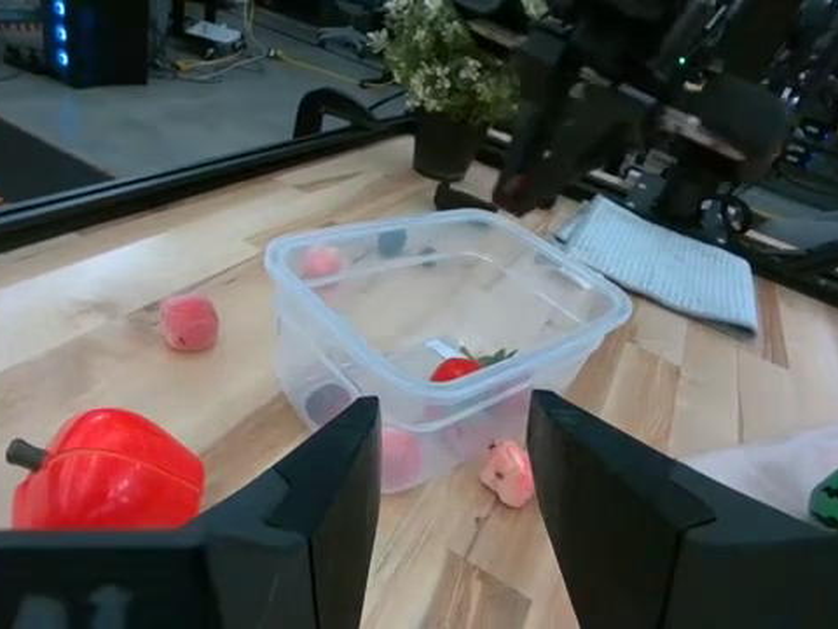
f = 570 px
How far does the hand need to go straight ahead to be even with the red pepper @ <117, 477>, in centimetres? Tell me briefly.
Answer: Around 5.9 centimetres to go.
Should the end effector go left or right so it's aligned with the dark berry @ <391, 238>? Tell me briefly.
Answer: The dark berry @ <391, 238>? left.
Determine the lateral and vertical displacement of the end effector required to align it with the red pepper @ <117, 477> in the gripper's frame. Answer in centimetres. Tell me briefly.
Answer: It's 10.3 centimetres to the left and 5.6 centimetres down.
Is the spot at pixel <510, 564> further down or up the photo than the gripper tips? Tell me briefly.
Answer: The spot at pixel <510, 564> is further down in the photo.
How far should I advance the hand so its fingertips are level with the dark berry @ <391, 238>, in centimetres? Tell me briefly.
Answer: 20.4 centimetres in the pointing direction.
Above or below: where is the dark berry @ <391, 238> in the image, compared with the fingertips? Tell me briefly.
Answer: The dark berry @ <391, 238> appears above the fingertips in the image.
